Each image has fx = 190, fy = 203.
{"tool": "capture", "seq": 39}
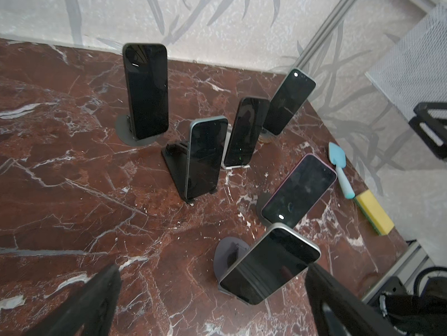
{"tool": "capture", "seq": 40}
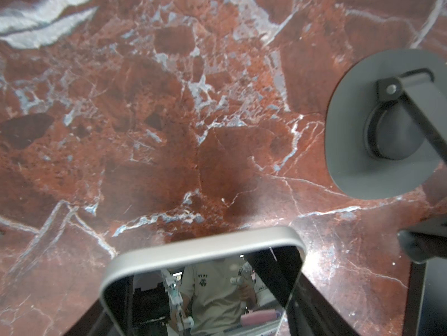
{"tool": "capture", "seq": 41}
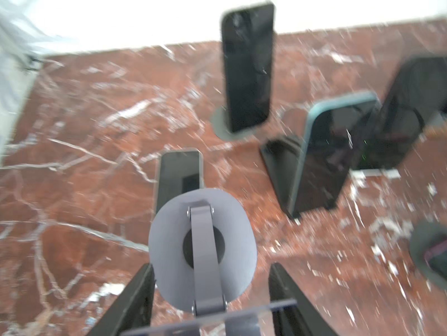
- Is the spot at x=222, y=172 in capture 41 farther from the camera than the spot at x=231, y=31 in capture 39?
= No
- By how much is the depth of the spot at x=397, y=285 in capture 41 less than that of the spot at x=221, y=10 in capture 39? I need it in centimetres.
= 29.1
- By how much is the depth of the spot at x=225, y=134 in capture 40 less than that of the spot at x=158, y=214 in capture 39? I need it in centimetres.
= 22.4
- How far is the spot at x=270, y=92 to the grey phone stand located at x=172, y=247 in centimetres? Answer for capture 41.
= 23.9
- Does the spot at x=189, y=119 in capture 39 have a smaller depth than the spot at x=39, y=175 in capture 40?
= No
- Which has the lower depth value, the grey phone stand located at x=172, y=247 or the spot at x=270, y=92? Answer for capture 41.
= grey phone stand located at x=172, y=247
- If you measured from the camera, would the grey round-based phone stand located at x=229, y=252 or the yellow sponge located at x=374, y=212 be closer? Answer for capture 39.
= grey round-based phone stand
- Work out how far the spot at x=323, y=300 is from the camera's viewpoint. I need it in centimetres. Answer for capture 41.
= 24.2
